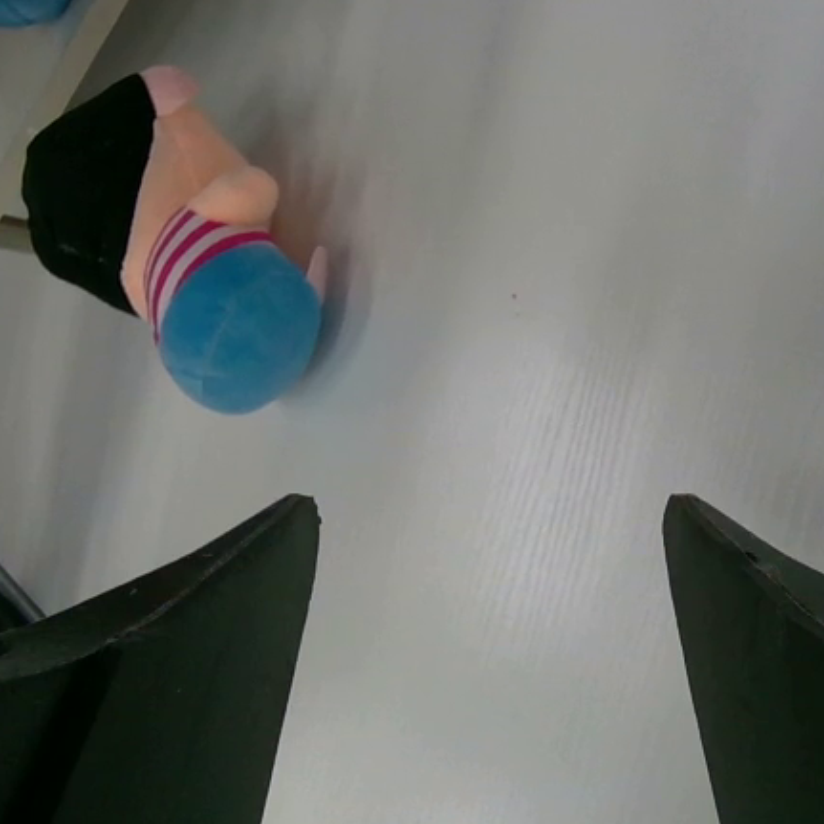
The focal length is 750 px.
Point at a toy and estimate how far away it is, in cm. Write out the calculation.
Pixel: (150, 211)
Edges: (68, 113), (292, 384)
Size in the image = sqrt((292 - 68)^2 + (384 - 113)^2) = 352 px
Physical size ≈ 16.0 cm
Distance from the camera = focal length * physical size / size in the image = 750 * 16.0 / 352 = 34.1 cm
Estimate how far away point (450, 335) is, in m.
0.323
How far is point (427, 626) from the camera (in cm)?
32.3
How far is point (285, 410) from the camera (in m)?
0.386
